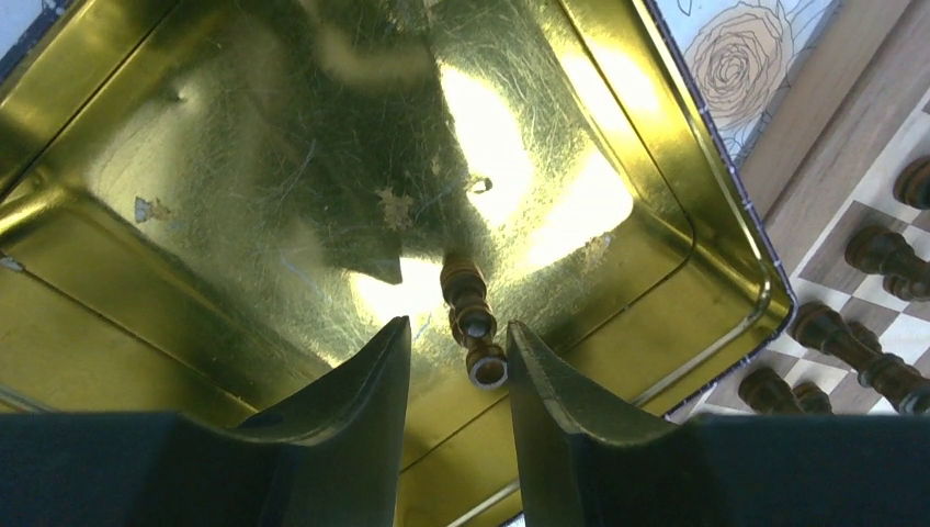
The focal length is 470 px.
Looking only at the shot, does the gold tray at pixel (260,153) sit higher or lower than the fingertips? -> higher
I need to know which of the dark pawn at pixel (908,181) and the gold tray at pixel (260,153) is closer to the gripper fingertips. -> the gold tray
